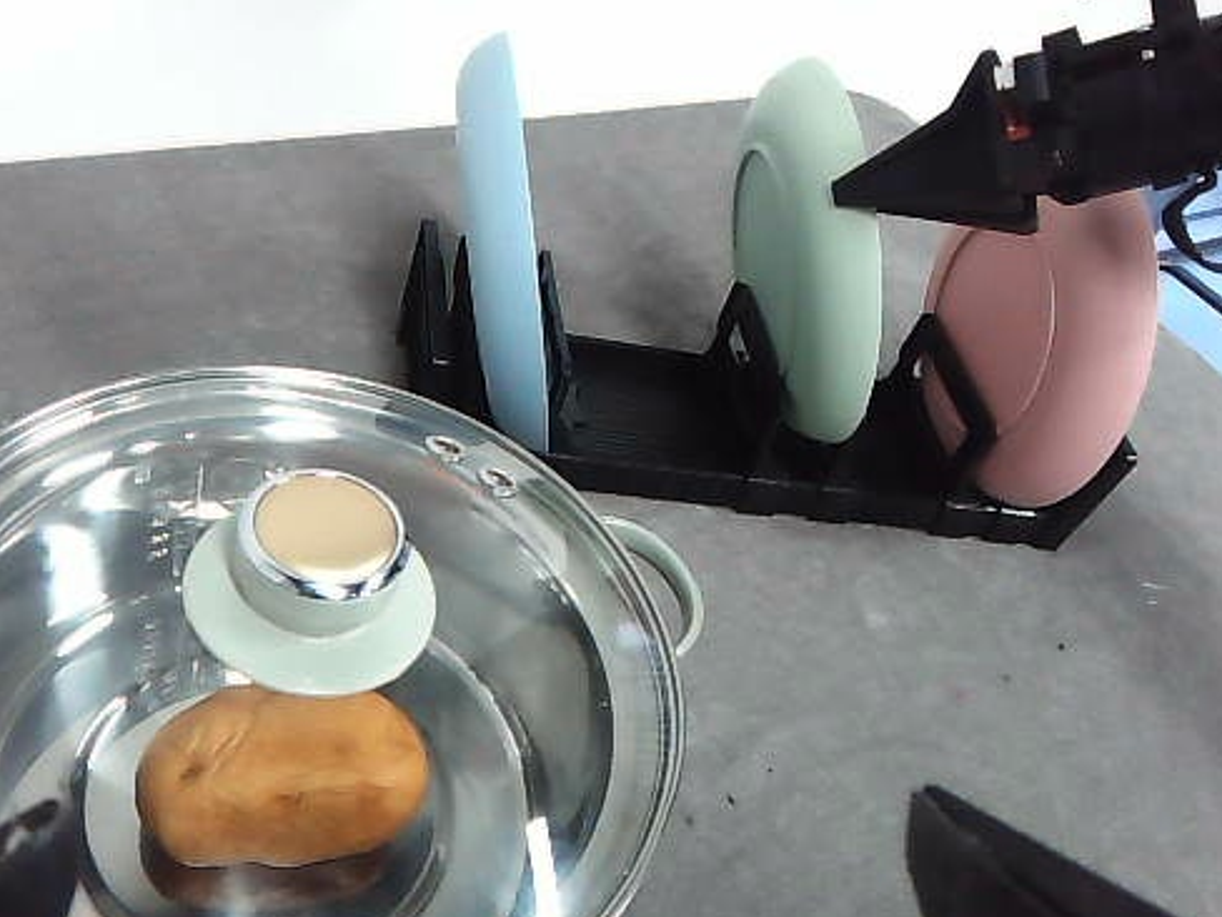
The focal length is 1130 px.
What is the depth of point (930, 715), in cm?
58.3
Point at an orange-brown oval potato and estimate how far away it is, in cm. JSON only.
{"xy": [251, 777], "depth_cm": 35.8}
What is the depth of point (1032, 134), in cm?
46.7
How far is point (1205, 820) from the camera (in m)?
0.581
